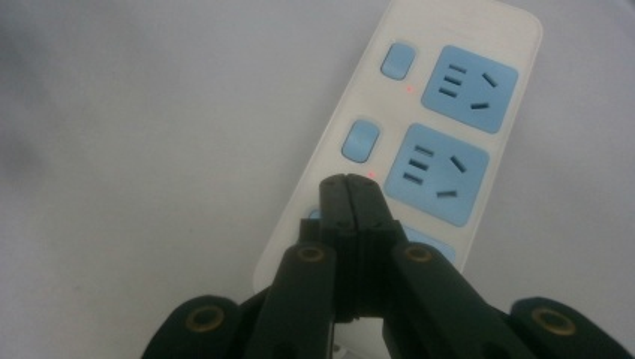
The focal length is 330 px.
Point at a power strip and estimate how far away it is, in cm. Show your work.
Pixel: (415, 135)
Edges: (332, 121), (486, 198)
Size in pixels = sqrt((486 - 332)^2 + (198 - 121)^2) = 172 px
True size: about 6.9 cm
Depth = focal length * true size / size in pixels = 330 * 6.9 / 172 = 13.2 cm
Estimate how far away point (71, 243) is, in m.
0.155
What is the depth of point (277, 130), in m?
0.168
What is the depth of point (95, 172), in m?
0.163
